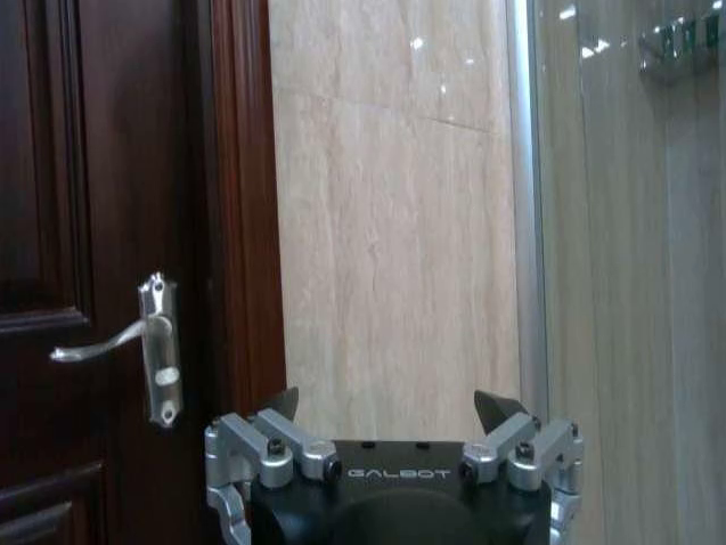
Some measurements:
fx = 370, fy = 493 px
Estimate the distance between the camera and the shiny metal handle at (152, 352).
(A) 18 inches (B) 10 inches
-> (A)
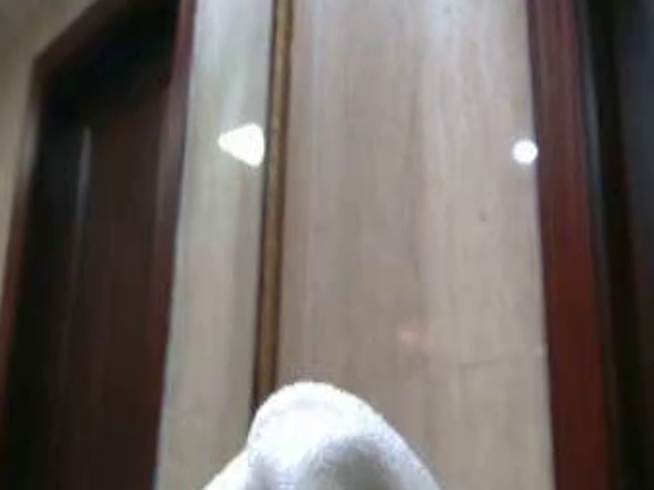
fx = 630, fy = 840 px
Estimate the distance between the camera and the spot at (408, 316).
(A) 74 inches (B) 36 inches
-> (B)
